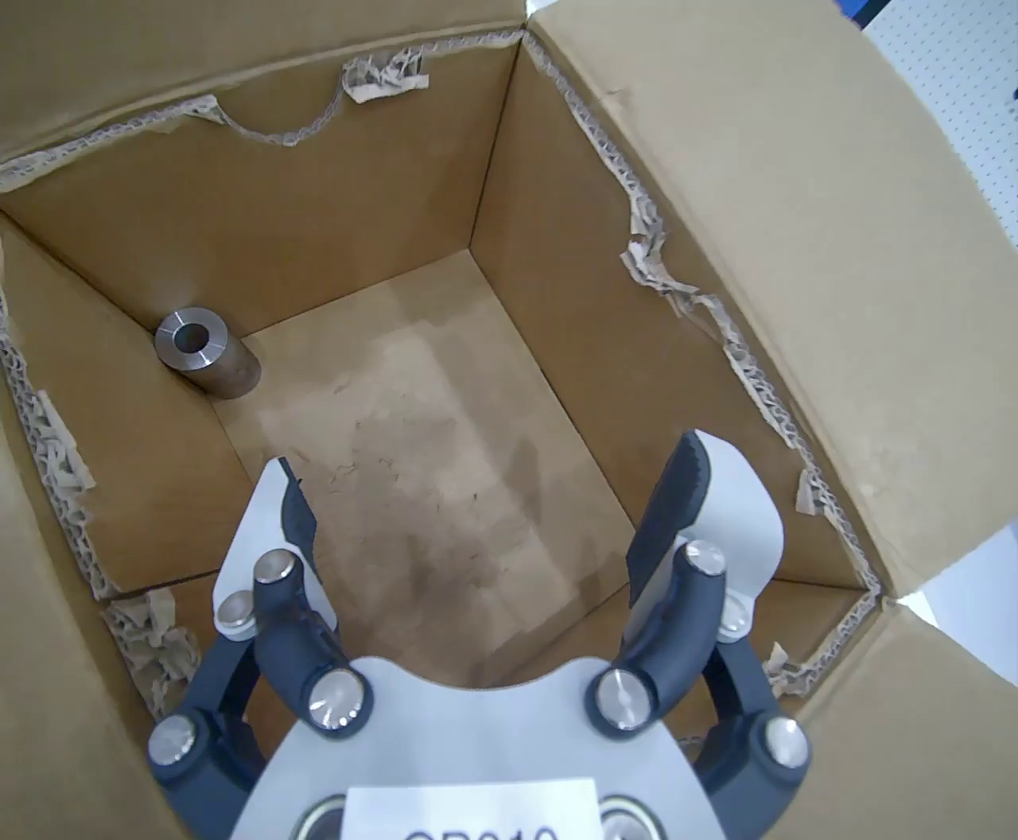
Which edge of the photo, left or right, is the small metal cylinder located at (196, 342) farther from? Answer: right
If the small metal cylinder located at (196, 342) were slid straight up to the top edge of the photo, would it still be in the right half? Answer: no
